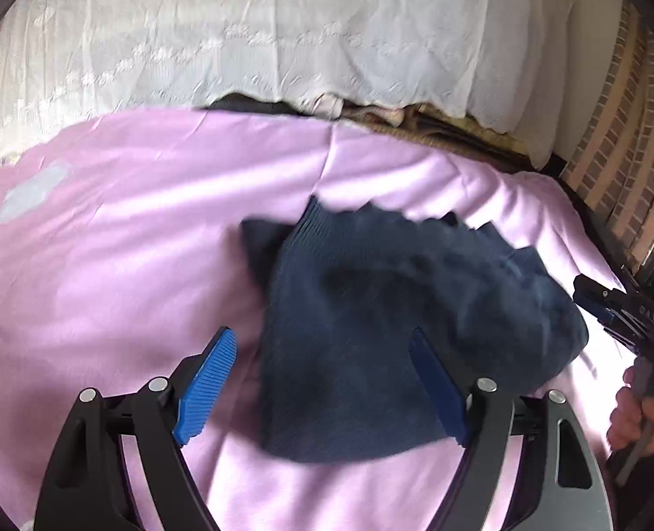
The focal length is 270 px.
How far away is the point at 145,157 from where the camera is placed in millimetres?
290

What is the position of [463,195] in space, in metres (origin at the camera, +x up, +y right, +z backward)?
(0.113, 0.221, -0.386)

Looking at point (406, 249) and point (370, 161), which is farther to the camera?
point (370, 161)

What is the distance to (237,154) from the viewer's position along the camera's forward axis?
34.8 cm

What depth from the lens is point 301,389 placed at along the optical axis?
0.418 ft

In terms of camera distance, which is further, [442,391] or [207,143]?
[207,143]

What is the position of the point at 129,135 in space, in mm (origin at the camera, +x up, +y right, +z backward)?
(220, -336, -326)

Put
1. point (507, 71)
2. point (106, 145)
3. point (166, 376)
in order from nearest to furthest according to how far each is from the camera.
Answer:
point (166, 376) → point (106, 145) → point (507, 71)

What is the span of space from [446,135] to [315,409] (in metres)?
0.71

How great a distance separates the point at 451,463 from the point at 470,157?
28.46 inches

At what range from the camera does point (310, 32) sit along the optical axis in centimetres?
42.1

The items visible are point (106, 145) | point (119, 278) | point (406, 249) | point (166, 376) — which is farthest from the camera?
point (106, 145)

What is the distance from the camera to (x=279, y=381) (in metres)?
0.13

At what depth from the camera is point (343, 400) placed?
0.13 metres

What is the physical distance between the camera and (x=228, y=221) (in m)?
0.23

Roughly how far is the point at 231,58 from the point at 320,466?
68.2cm

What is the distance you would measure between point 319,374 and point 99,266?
0.589 ft

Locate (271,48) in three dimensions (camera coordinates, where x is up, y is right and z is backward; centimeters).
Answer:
(47.8, -12.1, -43.9)

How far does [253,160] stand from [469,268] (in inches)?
11.68

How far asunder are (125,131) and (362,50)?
510 mm

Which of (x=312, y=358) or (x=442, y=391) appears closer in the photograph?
(x=442, y=391)

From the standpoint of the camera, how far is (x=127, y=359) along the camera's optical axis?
117 mm

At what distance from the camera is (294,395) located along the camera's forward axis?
124 mm
